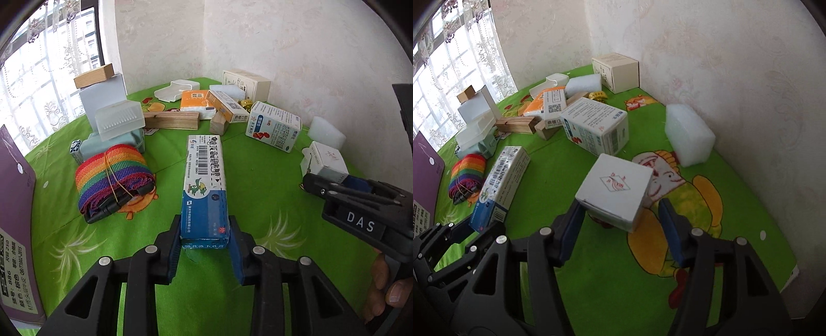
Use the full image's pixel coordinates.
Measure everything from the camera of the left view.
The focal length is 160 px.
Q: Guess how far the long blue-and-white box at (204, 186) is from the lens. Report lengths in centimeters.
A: Roughly 12.3 cm.
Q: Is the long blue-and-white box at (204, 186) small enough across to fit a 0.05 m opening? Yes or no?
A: Yes.
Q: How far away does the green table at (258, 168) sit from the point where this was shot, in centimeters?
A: 17.1 cm.
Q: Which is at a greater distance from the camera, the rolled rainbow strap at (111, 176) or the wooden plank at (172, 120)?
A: The wooden plank lies farther out.
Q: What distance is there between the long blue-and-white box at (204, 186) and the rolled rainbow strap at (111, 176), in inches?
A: 3.1 in or so.
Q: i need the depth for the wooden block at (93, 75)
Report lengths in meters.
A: Roughly 0.134 m from the viewpoint.
